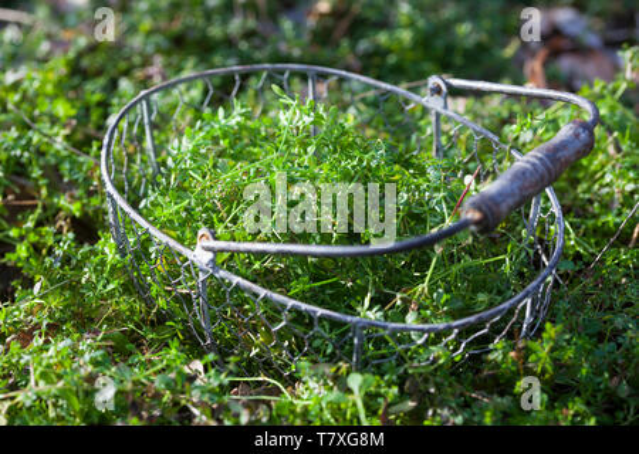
Next: overall length of the metal wire basket located at x=306, y=324.
Options: 30.7 cm | 64.9 cm | 14.5 cm | 137.3 cm
30.7 cm
Looking at the wooden handle grip, how wide is it?
Options: 4.7 cm | 2.2 cm
2.2 cm
please estimate depth for the metal wire basket located at x=306, y=324
Options: 36.3 cm | 66.0 cm
66.0 cm
Let me know the depth of the wooden handle grip.
Options: 500.9 cm | 57.1 cm | 242.9 cm | 117.8 cm
57.1 cm
wondering how long the wooden handle grip is
Options: 17.5 cm | 8.7 cm
8.7 cm
